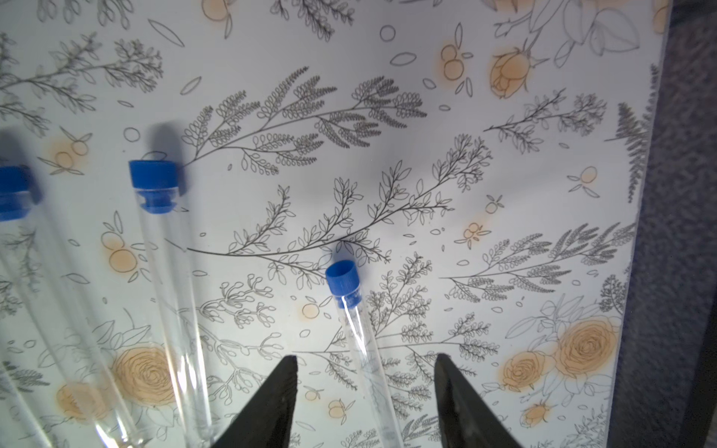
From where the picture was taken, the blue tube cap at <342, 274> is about 5 in away.
